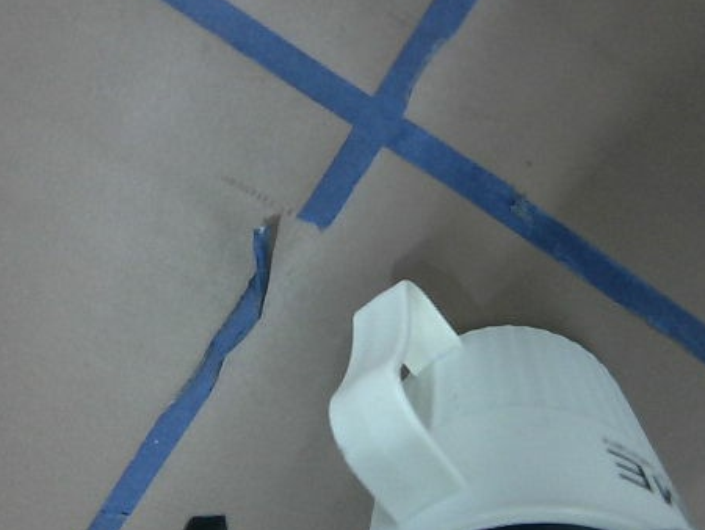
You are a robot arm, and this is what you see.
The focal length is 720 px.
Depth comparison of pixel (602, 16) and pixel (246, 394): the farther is pixel (246, 394).
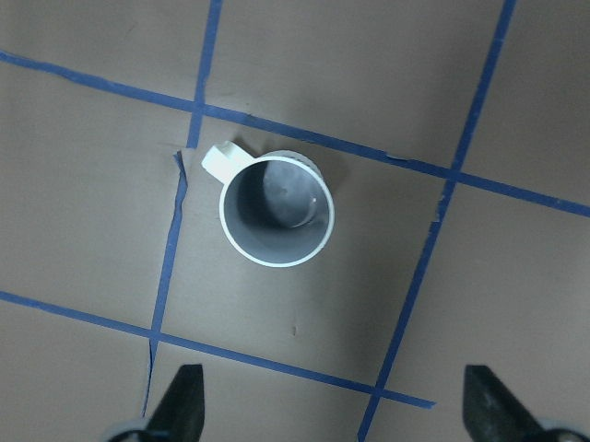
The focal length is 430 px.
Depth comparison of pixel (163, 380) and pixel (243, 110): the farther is pixel (163, 380).
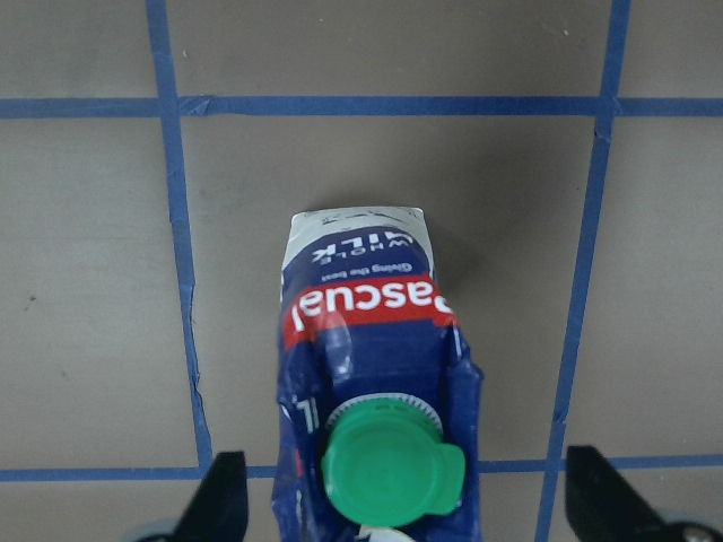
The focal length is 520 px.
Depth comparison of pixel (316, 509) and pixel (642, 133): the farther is pixel (642, 133).
